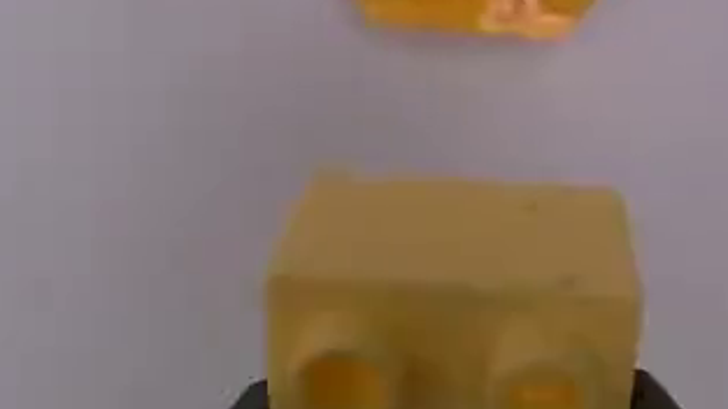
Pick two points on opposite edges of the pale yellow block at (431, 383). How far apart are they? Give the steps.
Real size ≈ 3.2 cm
Edge pixels: (268, 370), (630, 399)
Size in pixels = √((630 - 268)² + (399 - 370)²) = 363 px
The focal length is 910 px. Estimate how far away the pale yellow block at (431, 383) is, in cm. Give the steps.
Depth = focal length · real size / size in pixels = 910 · 3.2 / 363 = 8.0 cm
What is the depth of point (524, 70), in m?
0.228
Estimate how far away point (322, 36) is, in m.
0.225
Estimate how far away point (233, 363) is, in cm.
23.7
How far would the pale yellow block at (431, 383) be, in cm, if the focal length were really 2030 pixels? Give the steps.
Depth = focal length · real size / size in pixels = 2030 · 3.2 / 363 = 17.9 cm
